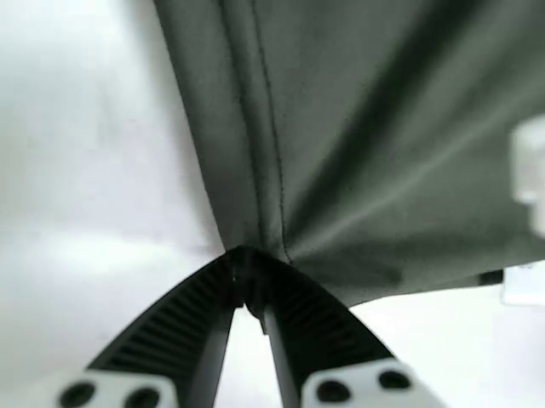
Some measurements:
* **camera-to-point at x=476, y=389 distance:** 18 centimetres
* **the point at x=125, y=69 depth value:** 9 centimetres
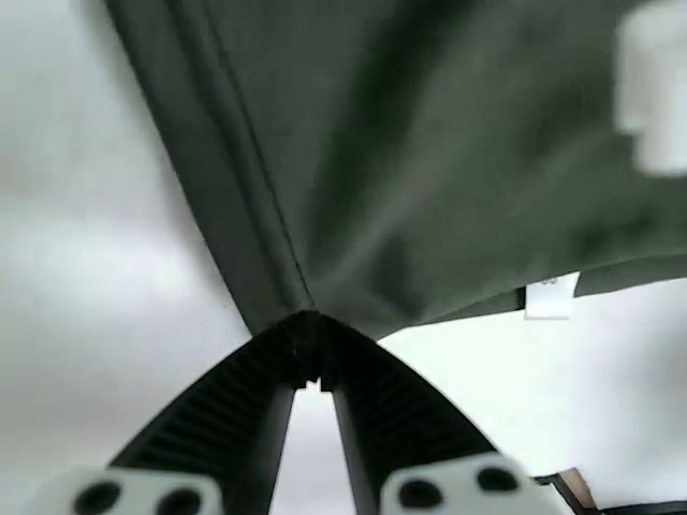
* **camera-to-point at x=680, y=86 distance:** 12 centimetres
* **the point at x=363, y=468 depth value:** 8 centimetres
